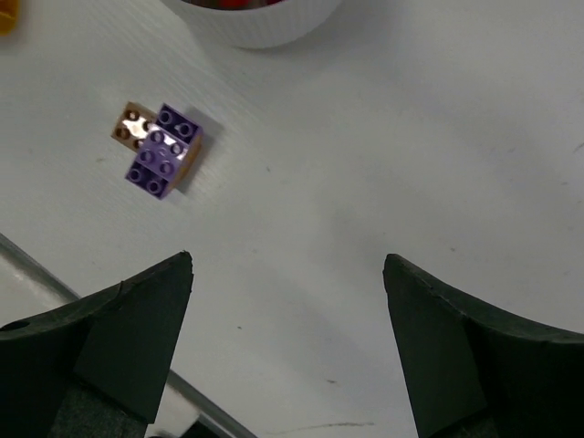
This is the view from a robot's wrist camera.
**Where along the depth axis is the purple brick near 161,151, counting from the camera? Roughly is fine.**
The camera is 258 millimetres from the purple brick near 161,151.

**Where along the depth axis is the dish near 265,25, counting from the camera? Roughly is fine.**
The camera is 196 millimetres from the dish near 265,25.

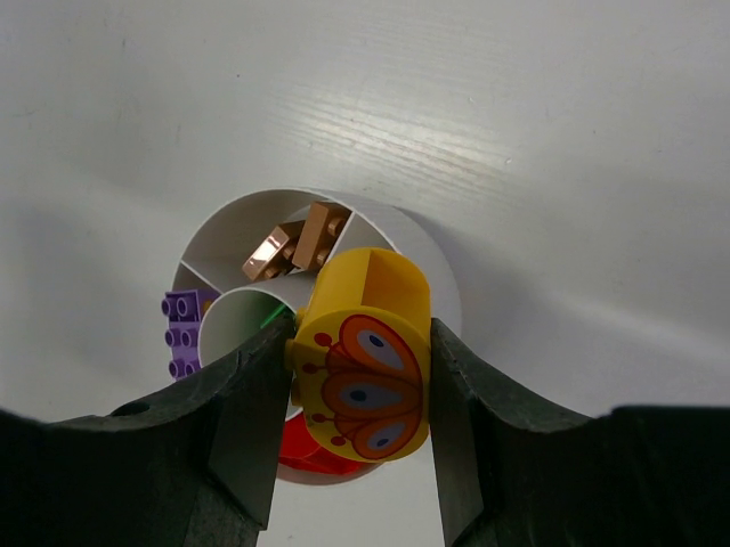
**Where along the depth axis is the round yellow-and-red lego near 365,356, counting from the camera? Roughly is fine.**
The camera is 128 millimetres from the round yellow-and-red lego near 365,356.

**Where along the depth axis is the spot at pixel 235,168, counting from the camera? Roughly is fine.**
The camera is 327 millimetres from the spot at pixel 235,168.

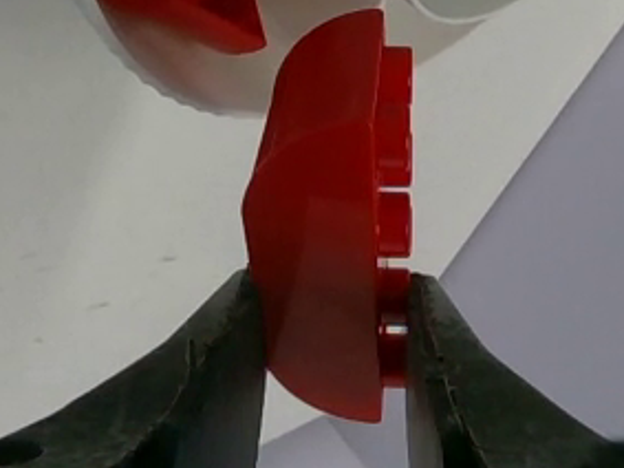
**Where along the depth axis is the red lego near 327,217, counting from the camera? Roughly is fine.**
The camera is 125 millimetres from the red lego near 327,217.

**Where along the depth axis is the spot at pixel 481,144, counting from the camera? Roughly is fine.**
The camera is 532 millimetres from the spot at pixel 481,144.

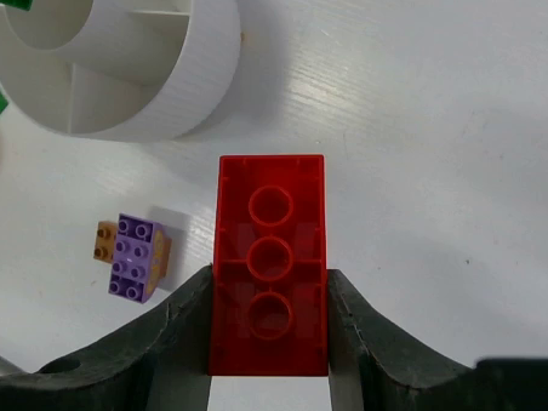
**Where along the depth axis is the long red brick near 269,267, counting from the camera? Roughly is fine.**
The camera is 134 millimetres from the long red brick near 269,267.

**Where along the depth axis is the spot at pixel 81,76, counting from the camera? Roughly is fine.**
The camera is 290 millimetres from the spot at pixel 81,76.

